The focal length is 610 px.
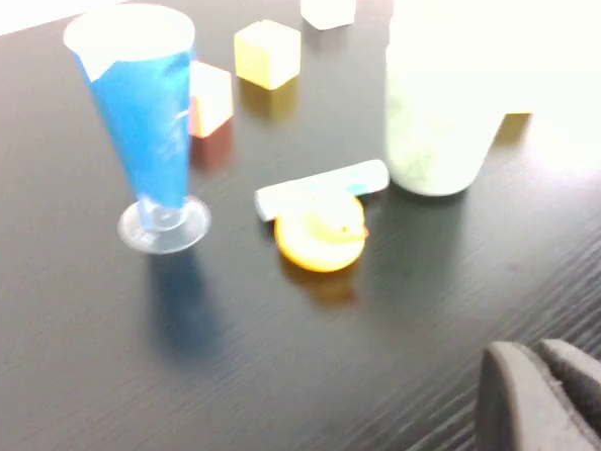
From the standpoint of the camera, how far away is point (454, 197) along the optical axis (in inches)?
15.46

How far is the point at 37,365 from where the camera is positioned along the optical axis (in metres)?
0.28

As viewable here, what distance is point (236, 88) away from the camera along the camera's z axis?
1.579ft

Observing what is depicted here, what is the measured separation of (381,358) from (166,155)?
0.478 feet

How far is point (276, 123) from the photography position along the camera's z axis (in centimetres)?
44.7

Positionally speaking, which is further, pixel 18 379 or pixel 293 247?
pixel 293 247

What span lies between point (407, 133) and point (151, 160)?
0.15 m

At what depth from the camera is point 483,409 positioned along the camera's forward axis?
115mm

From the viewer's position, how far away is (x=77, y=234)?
351 mm

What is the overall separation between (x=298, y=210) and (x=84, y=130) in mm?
182

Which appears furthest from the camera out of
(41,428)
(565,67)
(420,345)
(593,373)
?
(565,67)

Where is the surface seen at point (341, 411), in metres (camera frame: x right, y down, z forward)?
(0.018, 0.083, 0.275)

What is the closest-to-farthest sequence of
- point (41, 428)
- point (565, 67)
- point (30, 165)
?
1. point (41, 428)
2. point (30, 165)
3. point (565, 67)

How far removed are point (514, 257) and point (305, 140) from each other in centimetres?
16.3

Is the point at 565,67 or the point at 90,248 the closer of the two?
the point at 90,248

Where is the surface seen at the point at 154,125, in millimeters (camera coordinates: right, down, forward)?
(-68, -46, 287)

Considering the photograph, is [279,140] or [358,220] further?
[279,140]

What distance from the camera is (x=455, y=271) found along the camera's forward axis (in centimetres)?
34.4

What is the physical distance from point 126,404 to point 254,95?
274 mm

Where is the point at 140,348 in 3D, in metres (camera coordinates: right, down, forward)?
(-0.077, 0.059, 0.295)

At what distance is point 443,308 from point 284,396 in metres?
0.10

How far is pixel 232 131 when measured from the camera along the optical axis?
437 millimetres

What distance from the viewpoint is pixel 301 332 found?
1.006 feet
